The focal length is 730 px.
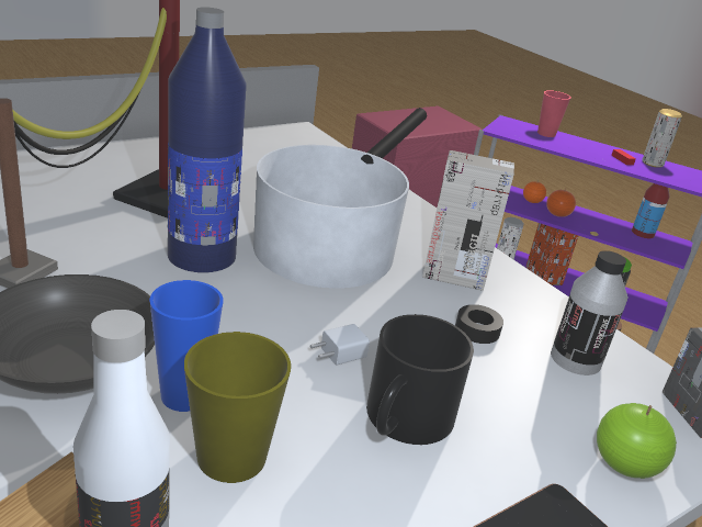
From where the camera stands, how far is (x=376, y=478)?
26.03 inches

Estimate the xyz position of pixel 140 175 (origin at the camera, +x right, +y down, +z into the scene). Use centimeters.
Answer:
(-32.8, -13.8, 114.1)

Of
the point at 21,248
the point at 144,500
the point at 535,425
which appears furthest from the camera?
the point at 21,248

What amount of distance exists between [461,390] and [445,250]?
294mm

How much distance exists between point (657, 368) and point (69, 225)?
30.31 inches

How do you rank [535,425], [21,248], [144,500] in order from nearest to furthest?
[144,500] < [535,425] < [21,248]

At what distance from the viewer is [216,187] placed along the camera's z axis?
866mm

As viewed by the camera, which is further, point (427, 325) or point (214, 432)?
point (427, 325)

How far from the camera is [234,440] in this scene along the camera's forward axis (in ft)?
1.97

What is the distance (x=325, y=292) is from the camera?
0.92 metres

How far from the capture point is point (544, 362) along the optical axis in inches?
33.44

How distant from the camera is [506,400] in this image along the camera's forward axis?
2.563 feet

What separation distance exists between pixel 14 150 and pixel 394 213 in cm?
44.0

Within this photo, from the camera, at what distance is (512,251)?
6.572 ft

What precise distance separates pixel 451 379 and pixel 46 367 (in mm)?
398

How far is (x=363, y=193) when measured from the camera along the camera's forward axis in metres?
1.06

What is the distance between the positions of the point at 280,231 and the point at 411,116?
336 millimetres

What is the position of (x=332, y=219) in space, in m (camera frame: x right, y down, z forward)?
(-0.022, -0.053, 0.876)

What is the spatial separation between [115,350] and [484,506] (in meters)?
0.38

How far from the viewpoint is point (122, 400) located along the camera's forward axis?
1.439 ft

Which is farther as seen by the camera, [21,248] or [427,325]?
[21,248]

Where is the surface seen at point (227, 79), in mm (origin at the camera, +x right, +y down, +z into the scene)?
(-137, -205, 813)

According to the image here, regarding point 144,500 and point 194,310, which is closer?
point 144,500
